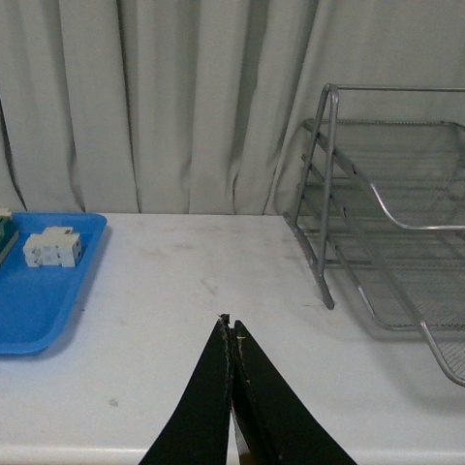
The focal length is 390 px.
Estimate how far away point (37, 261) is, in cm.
58.4
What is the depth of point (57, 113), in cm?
62.5
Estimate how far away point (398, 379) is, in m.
0.41
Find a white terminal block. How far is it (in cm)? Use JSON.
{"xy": [56, 247], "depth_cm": 57.2}
